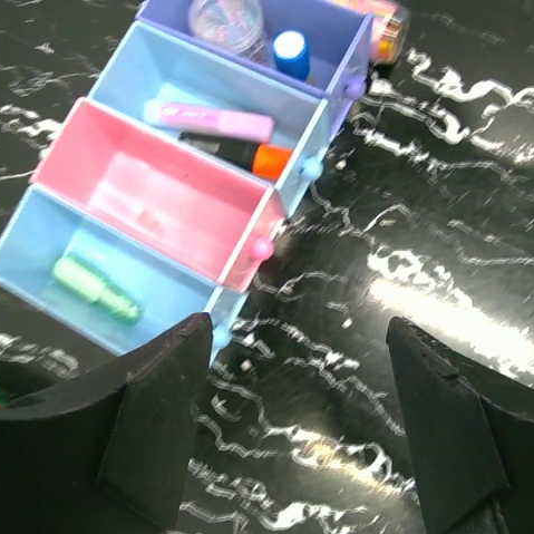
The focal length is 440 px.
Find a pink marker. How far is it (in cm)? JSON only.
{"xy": [196, 119], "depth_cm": 37.2}
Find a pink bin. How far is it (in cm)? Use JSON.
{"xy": [168, 195], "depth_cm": 38.0}
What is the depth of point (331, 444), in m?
0.345
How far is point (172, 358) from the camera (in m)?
0.107
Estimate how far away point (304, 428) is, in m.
0.348
